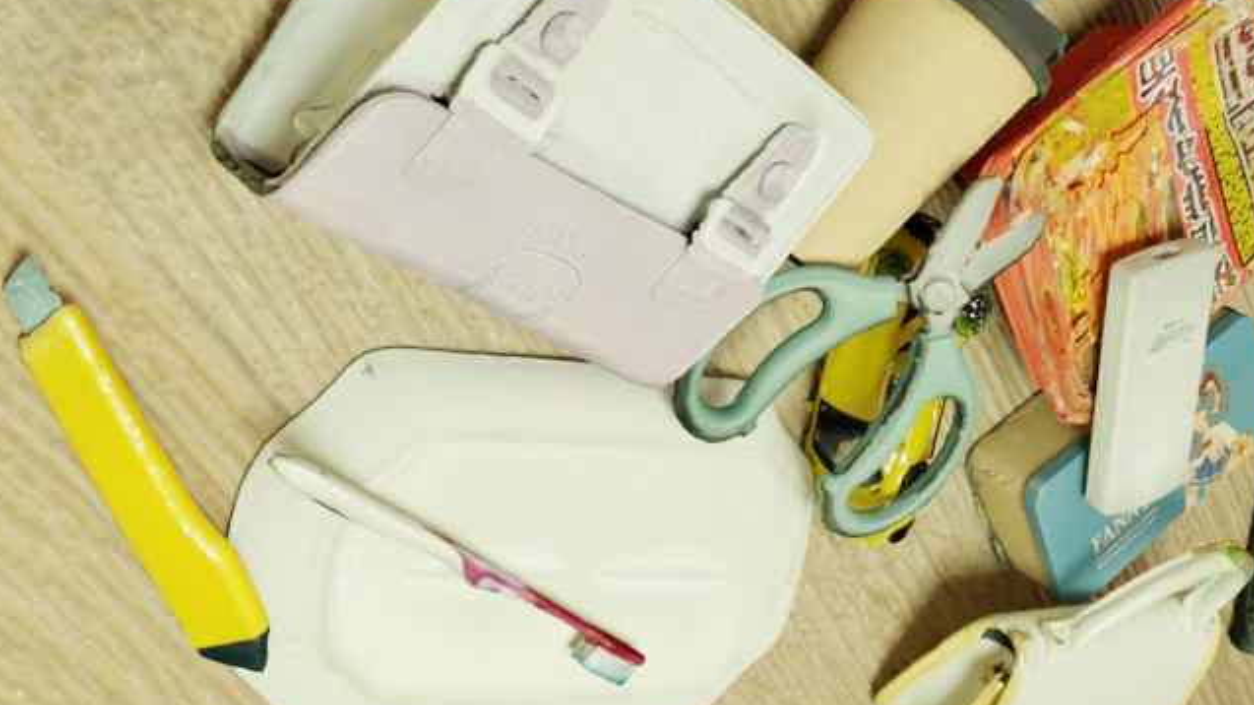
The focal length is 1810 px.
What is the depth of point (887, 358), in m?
0.784
